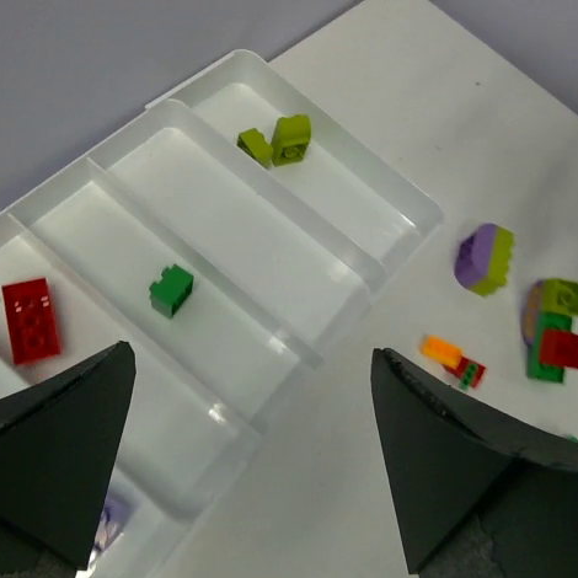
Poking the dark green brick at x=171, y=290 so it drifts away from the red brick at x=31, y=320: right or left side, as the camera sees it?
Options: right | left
left
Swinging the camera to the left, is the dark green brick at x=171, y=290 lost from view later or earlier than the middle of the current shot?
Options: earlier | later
later
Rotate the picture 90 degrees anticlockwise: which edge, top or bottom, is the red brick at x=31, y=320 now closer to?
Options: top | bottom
bottom
